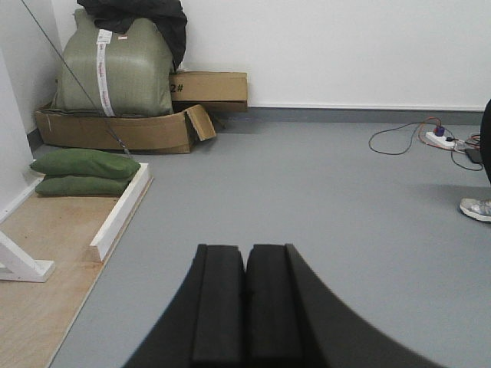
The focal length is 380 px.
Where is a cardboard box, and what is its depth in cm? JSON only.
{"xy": [220, 91], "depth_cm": 234.5}
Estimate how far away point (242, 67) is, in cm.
257.1
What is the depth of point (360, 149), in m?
2.325
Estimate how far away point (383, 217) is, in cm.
170.9
